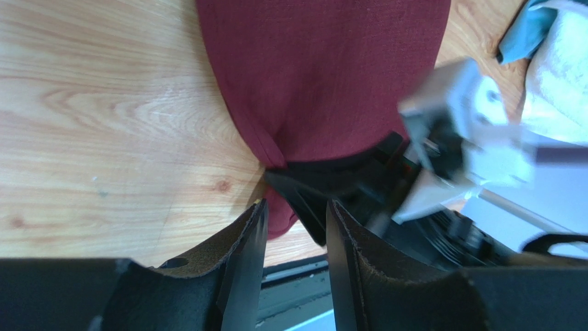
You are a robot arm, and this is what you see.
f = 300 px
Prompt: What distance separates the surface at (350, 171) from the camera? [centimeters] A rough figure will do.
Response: 19 centimeters.

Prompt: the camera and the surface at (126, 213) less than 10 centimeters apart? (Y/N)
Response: N.

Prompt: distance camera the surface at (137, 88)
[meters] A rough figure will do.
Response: 0.18 meters.

